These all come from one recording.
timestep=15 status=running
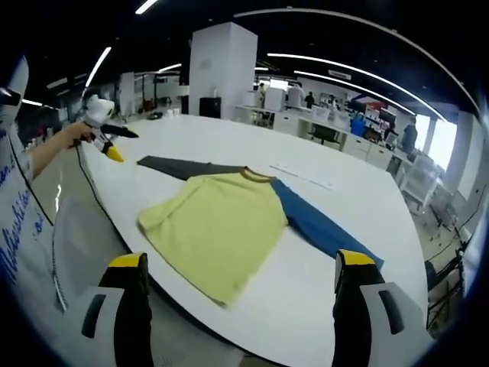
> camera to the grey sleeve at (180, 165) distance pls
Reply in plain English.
Close to 60.9 cm.
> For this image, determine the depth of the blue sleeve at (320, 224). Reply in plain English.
Close to 38.4 cm.
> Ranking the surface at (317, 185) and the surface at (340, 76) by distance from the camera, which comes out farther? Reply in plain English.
Probably the surface at (340, 76).
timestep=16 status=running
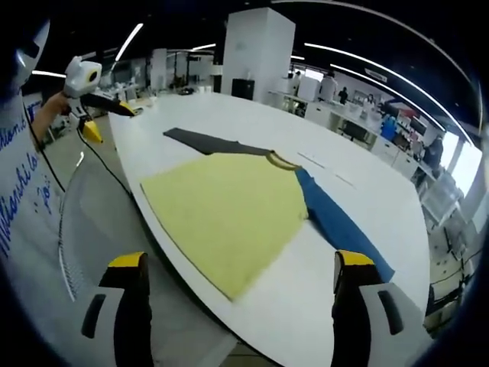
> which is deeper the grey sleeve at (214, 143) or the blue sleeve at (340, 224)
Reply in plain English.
The grey sleeve is the more distant one.
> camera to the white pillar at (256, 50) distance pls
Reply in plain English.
About 217.9 cm.
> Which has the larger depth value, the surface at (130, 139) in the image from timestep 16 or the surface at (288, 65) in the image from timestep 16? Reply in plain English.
I'd go with the surface at (288, 65) in the image from timestep 16.
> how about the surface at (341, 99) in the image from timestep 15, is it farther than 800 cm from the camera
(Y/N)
N
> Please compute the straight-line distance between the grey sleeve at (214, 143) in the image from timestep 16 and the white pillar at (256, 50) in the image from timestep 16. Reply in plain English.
Estimated: 279.3 cm.
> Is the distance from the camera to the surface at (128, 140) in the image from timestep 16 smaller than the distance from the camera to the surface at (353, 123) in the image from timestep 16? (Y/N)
Y
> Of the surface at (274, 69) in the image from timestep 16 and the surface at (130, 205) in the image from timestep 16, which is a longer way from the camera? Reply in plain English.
The surface at (274, 69) in the image from timestep 16, I'd say.
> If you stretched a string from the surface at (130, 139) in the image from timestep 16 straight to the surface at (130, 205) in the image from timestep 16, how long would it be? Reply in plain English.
About 42.0 cm, straight-line.
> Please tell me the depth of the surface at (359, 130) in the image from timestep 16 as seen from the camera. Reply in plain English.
It's 243.3 cm away.
